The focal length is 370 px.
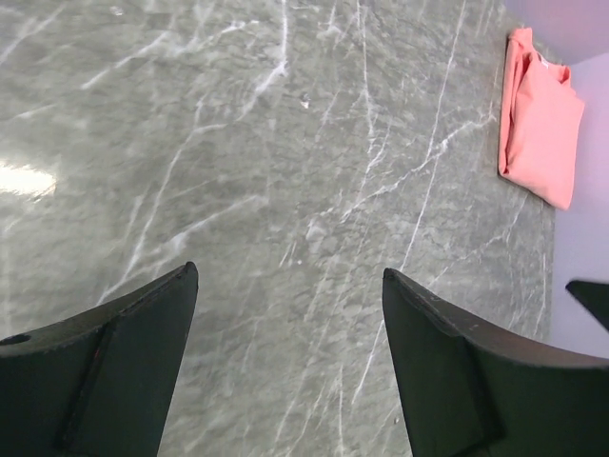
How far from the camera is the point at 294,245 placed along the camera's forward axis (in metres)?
0.37

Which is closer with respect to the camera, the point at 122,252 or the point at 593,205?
the point at 122,252

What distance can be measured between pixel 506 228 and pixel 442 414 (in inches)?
23.80

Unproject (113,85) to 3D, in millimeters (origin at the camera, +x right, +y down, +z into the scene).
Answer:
(-142, -109, 276)

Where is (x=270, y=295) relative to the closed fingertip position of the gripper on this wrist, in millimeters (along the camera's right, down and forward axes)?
(-25, 43, 203)

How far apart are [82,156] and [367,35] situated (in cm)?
33.2

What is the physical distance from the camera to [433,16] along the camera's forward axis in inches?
19.64

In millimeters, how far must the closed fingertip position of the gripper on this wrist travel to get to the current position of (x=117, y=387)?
75

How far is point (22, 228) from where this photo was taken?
0.803 feet

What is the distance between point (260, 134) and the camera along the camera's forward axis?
0.35m

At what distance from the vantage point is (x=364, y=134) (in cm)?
42.3

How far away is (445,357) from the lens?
83 mm

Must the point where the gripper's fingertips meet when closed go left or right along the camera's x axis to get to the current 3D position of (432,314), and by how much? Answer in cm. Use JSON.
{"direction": "right", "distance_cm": 3.9}

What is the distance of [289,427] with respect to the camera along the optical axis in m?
0.36

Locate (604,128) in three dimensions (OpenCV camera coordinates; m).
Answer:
(0.564, -0.192, 0.688)

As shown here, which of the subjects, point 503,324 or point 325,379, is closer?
point 325,379

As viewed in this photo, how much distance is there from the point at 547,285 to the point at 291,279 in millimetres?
578

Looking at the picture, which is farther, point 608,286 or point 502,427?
point 608,286

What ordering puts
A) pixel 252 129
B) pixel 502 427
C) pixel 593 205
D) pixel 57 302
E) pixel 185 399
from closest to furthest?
pixel 502 427, pixel 57 302, pixel 185 399, pixel 252 129, pixel 593 205

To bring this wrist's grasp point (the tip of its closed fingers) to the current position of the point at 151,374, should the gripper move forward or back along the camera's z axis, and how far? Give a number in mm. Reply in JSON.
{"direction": "back", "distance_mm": 43}

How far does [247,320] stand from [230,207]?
0.10 metres

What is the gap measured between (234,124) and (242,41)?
7.8cm

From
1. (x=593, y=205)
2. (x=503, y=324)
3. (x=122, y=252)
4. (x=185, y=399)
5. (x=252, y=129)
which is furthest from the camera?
(x=593, y=205)

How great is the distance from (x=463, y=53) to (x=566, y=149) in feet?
0.97

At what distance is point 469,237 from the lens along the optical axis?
54.4 cm

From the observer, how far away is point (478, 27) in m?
0.56

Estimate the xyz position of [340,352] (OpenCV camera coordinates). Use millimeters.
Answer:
(40, 131, 401)
